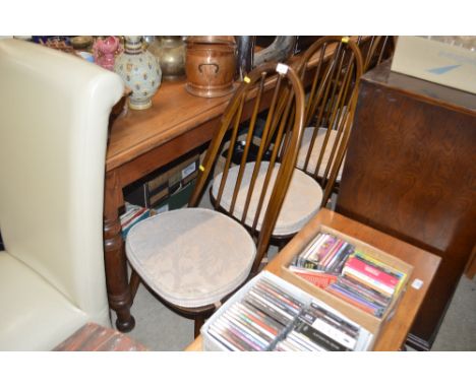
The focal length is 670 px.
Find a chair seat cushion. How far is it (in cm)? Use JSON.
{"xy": [191, 255], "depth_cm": 202.0}
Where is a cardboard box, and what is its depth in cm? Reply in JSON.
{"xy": [343, 304], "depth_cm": 164.9}
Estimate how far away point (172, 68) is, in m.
2.270
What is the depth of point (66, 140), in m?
1.613
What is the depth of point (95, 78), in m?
1.574
